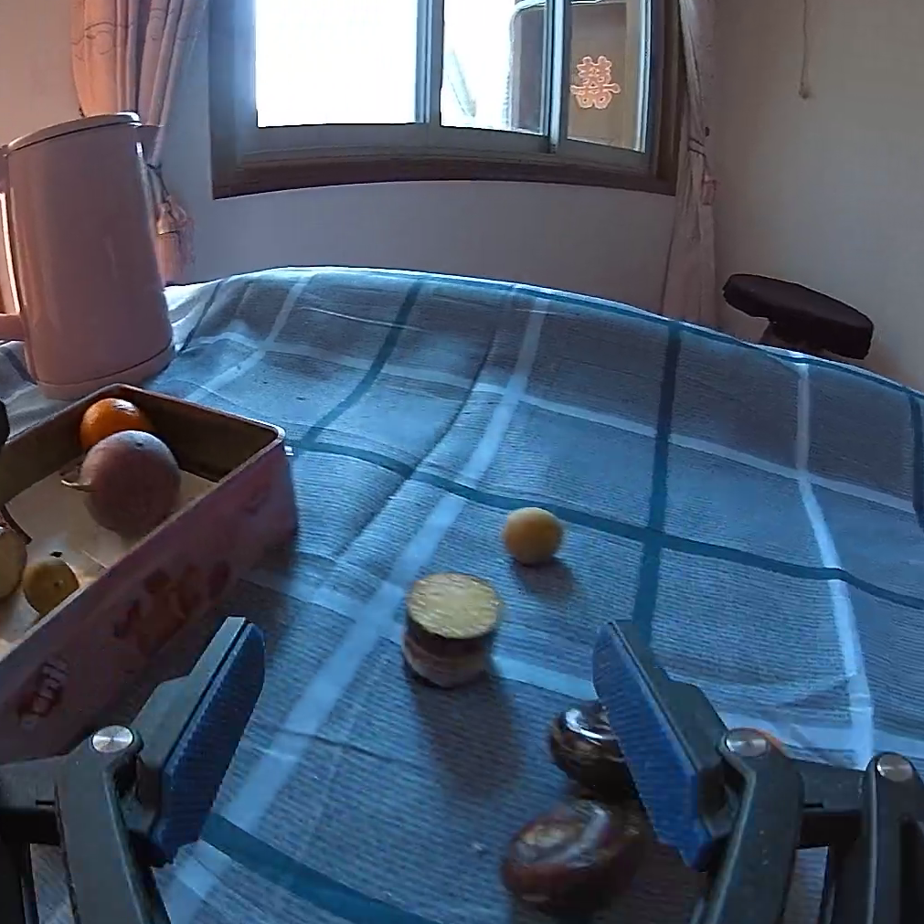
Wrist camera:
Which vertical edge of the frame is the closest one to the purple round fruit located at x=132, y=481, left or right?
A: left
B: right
A
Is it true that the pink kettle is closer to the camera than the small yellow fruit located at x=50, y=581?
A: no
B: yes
A
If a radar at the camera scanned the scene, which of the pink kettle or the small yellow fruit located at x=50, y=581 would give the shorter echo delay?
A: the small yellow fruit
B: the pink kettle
A
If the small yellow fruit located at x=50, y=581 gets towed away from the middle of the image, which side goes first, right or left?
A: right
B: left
B
